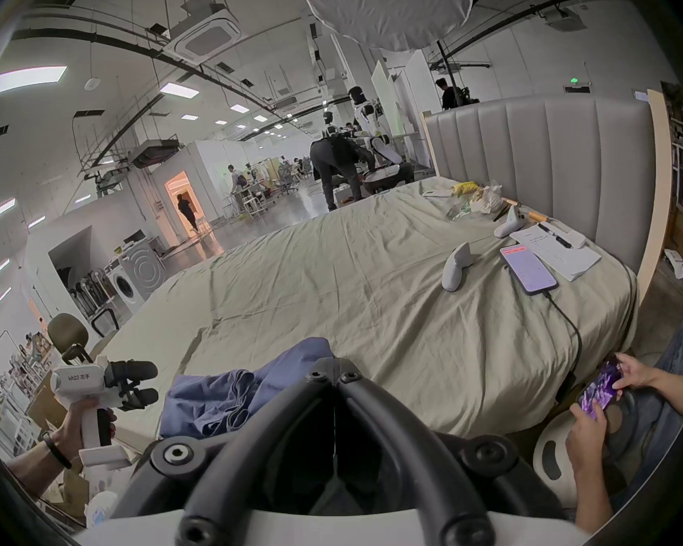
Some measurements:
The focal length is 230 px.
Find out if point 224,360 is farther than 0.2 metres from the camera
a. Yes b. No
a
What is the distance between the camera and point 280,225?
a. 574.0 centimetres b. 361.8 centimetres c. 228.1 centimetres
b
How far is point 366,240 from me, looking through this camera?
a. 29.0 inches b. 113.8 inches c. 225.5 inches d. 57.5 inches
a
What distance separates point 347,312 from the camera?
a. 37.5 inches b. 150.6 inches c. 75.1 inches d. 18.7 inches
d
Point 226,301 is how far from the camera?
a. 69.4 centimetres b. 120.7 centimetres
a
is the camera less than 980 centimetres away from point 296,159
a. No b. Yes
b
